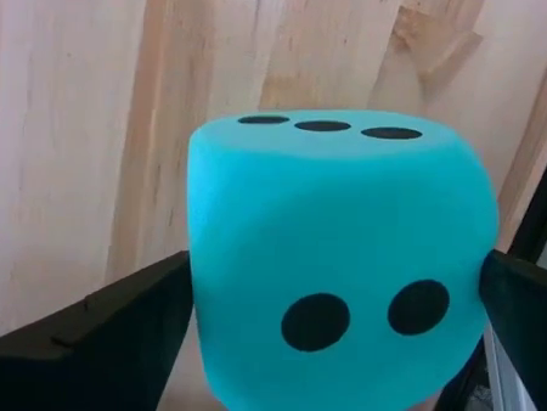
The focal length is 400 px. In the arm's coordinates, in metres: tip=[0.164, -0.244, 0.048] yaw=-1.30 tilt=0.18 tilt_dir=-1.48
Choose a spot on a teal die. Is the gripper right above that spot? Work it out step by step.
Teal die: pixel (330, 204)
Going straight down, the gripper lands at: (339, 264)
Gap right in the picture ≈ -0.008 m
Gap up in the picture ≈ 0.027 m
Picture right, in the arm's axes = (cos(yaw), sin(yaw)) = (cos(-1.30), sin(-1.30)) = (0.267, -0.964)
Picture up, in the arm's axes = (-sin(yaw), cos(yaw)) = (0.964, 0.267)
Move = gap right * picture right + gap up * picture up = -0.008 * (0.267, -0.964) + 0.027 * (0.964, 0.267) = (0.024, 0.015) m
Goal = tip + move = (0.164, -0.244) + (0.024, 0.015) = (0.188, -0.229) m
Distance to move = sqrt(0.024^2 + 0.015^2) = 0.028 m
Lined up (within 0.02 m)? 0.028 >= 0.02, so no
